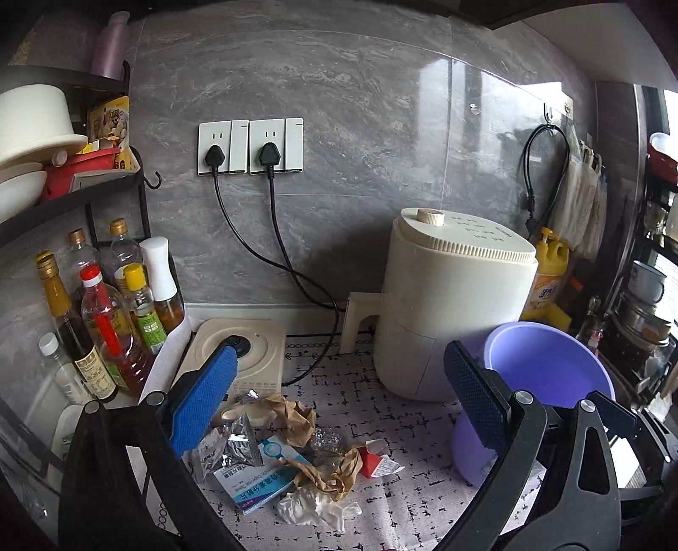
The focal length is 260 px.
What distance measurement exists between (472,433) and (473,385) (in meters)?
0.219

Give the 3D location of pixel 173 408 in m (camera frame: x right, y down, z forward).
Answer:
(-0.053, 0.044, 0.063)

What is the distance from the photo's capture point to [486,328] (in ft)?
0.923

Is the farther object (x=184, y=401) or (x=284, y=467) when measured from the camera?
(x=284, y=467)

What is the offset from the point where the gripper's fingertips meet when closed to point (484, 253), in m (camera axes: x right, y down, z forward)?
(0.160, -0.055, 0.121)

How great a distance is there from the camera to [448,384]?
0.328 metres

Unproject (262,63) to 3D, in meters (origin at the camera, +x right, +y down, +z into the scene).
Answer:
(-0.122, -0.338, 0.309)

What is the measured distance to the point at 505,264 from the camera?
0.810 feet

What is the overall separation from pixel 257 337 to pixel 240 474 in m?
0.257

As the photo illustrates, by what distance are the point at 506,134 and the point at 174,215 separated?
2.223 feet

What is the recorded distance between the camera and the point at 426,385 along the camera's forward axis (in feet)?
1.095

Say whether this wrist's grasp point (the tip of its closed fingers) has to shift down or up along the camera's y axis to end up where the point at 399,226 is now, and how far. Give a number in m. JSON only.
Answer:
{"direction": "up", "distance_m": 0.095}

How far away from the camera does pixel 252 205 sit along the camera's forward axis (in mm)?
415

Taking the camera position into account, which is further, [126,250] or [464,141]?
[464,141]

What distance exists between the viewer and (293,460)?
8.83 inches

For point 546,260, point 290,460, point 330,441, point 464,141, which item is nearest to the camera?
point 290,460

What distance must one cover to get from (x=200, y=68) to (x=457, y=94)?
463mm

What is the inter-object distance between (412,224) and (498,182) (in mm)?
316

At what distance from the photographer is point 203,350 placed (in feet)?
1.301

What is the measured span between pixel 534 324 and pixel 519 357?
0.051m

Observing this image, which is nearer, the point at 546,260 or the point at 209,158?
the point at 209,158

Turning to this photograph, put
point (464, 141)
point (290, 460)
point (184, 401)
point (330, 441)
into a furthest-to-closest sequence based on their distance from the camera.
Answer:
point (464, 141) > point (330, 441) > point (290, 460) > point (184, 401)

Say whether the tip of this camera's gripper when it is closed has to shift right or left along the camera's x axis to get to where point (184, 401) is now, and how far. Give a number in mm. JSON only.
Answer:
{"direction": "left", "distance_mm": 51}

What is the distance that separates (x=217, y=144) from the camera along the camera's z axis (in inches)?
13.88

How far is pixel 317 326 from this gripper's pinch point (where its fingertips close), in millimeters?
390

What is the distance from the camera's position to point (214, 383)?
89 millimetres

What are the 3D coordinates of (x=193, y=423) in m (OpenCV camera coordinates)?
(-0.049, 0.052, 0.068)
